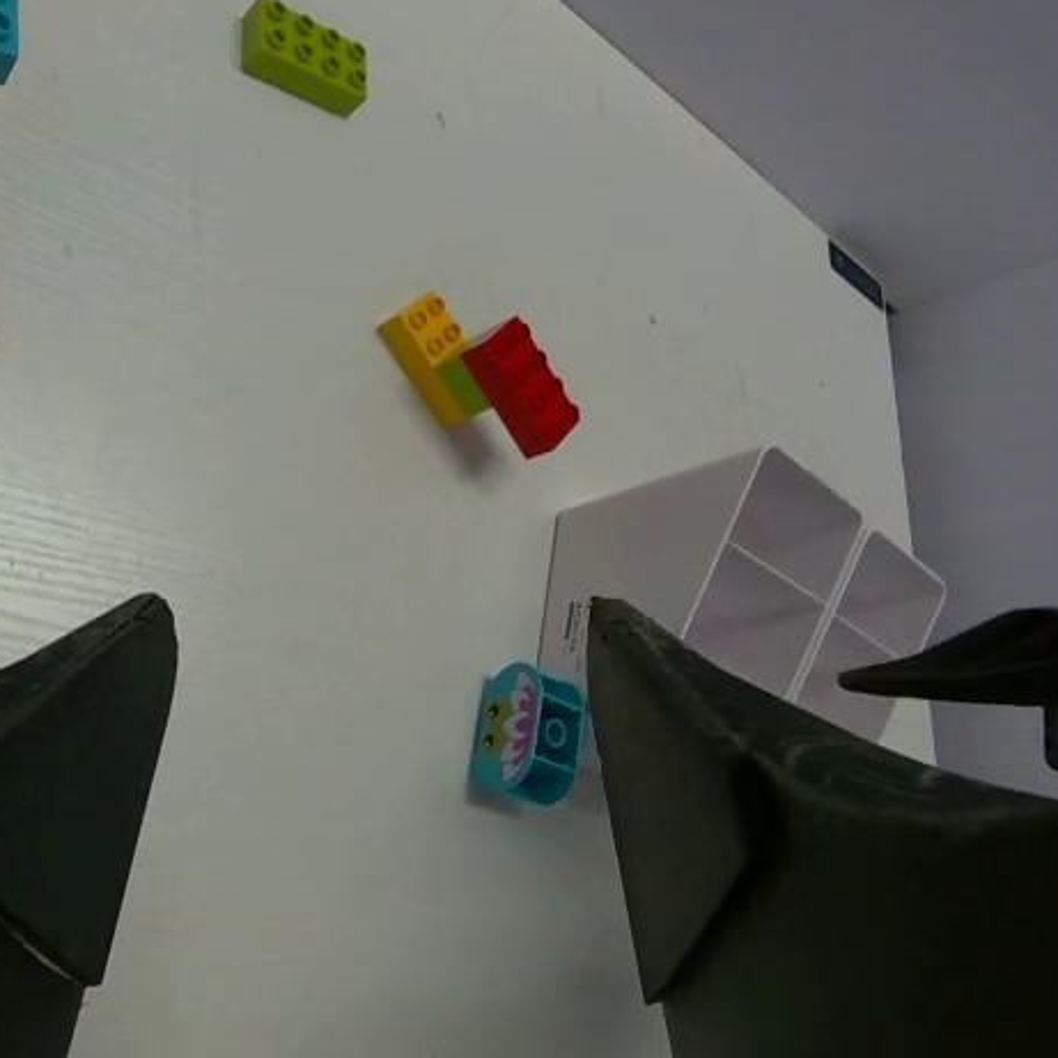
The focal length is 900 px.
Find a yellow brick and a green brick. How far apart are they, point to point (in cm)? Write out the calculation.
Yellow brick: pixel (423, 336), depth ≈ 45.8 cm
Green brick: pixel (297, 53), depth ≈ 44.2 cm
Offset in the image plane ≈ 15.0 cm
Depth offset = 45.8 - 44.2 = 1.6 cm
Distance = √(offset in the image plane² + depth offset²) = √(15.0² + 1.6²) = 15.1 cm
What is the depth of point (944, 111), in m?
0.71
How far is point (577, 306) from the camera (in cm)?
57.7
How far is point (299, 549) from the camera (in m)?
0.41
